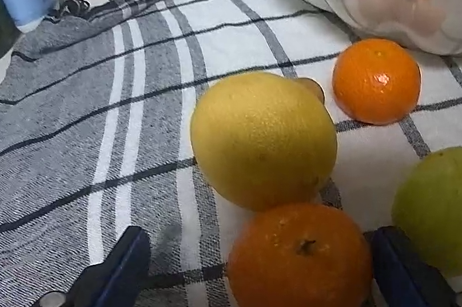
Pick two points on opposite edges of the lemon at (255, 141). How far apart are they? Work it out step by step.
Real size: about 5.3 cm
Edge pixels: (193, 154), (333, 125)
Size in the image = sqrt((333 - 193)^2 + (154 - 125)^2) = 143 px
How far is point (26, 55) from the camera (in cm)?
26.0
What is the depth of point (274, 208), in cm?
11.4
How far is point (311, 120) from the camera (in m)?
0.123
